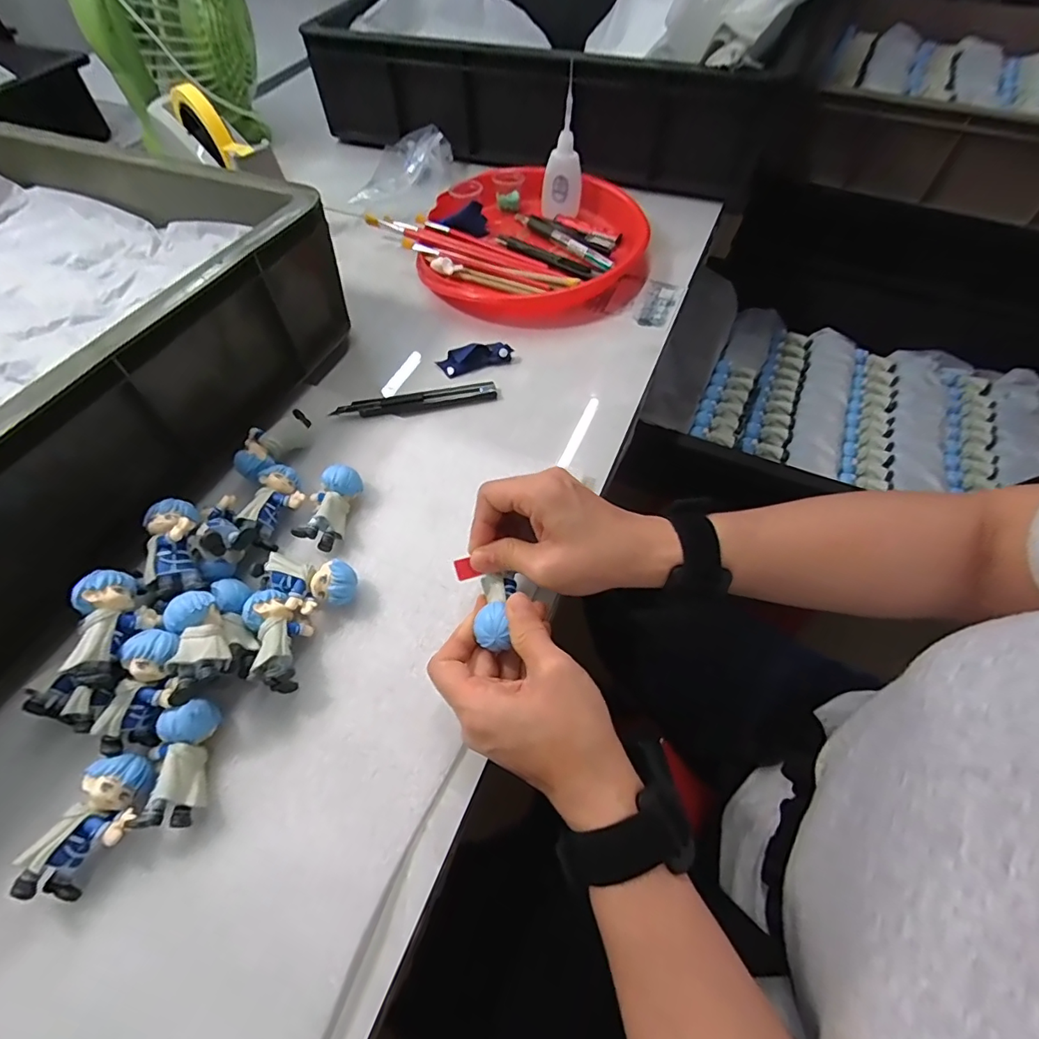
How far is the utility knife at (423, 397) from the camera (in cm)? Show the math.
Edges: (329, 416), (498, 391)
True size parallel to the image plane ≈ 14.7 cm
Size in the image = √((498 - 329)² + (416 - 391)²) = 171 px
Focal length ≈ 500 px
Depth = focal length × true size / size in the image = 500 × 14.7 / 171 = 43.0 cm
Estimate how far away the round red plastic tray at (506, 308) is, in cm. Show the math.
Edges: (416, 262), (647, 261)
True size parallel to the image plane ≈ 24.9 cm
Size in the image = √((647 - 416)² + (262 - 261)²) = 231 px
Depth = focal length × true size / size in the image = 500 × 24.9 / 231 = 53.9 cm
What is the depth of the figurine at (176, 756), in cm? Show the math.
Edges: (200, 698), (170, 827)
True size parallel to the image plane ≈ 7.1 cm
Size in the image = √((200 - 170)² + (827 - 698)²) = 132 px
Depth = focal length × true size / size in the image = 500 × 7.1 / 132 = 26.9 cm
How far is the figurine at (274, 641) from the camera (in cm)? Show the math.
Edges: (278, 590), (278, 692)
True size parallel to the image plane ≈ 6.2 cm
Size in the image = 692 - 590 = 102 px
Depth = focal length × true size / size in the image = 500 × 6.2 / 102 = 30.4 cm
